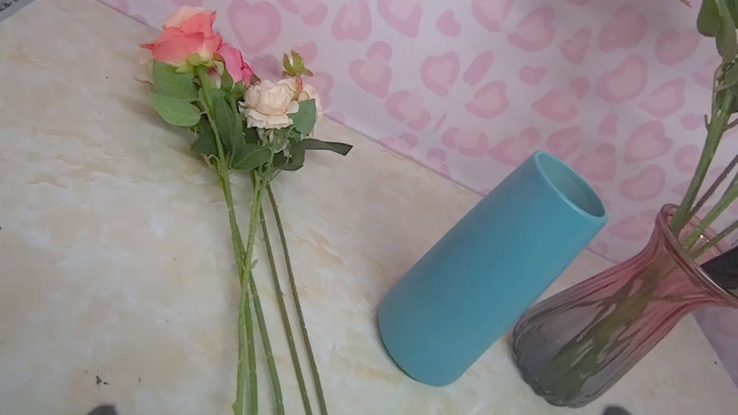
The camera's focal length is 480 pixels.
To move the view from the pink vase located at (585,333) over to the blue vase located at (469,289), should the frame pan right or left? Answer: left
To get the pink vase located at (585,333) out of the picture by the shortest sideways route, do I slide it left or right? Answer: right
